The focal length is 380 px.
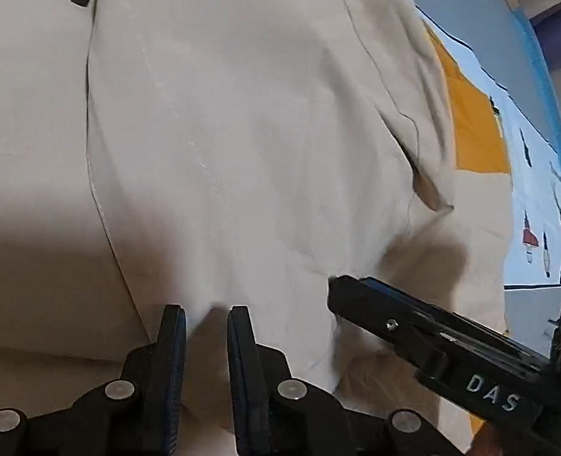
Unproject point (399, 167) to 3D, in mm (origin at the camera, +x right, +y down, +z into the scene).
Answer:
(74, -36, 220)

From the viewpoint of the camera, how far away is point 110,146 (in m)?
0.127

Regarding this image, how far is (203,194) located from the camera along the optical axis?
5.78 inches

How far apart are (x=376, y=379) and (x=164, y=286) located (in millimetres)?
133

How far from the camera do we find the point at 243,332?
108 mm

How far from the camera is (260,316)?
0.161 m

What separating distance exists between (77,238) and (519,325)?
0.515 meters

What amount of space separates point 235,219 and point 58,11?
11.7 centimetres

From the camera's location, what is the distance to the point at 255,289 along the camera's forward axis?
16.0 cm

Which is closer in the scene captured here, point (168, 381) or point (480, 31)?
point (168, 381)

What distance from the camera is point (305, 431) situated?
0.071m

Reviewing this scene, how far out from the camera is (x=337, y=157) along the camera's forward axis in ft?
0.639

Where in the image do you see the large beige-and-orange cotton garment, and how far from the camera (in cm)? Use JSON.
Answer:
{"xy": [241, 98], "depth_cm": 16.6}

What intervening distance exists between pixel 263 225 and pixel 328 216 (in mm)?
40

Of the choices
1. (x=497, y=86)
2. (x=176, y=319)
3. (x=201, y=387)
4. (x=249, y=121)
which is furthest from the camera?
(x=497, y=86)

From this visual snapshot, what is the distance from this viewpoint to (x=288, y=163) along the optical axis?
17.8 cm

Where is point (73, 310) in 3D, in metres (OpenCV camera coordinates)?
(-0.072, 0.030, 0.117)

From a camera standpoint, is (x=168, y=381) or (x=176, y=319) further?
(x=176, y=319)
